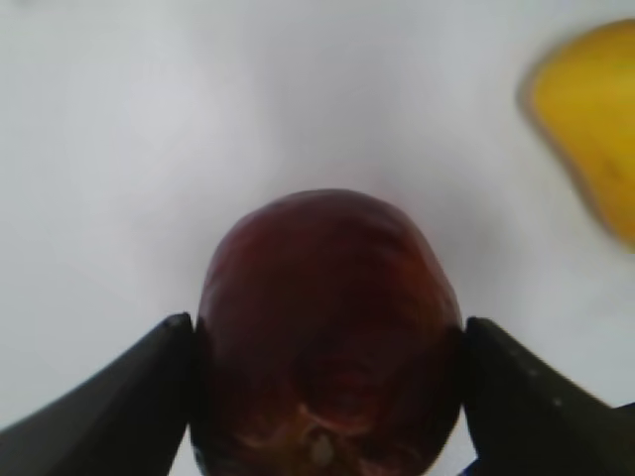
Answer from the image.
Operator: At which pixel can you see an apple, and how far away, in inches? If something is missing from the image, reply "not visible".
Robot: x=327, y=328, 3.7 inches
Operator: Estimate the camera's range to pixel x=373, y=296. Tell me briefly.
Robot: Roughly 3.9 inches from the viewpoint.
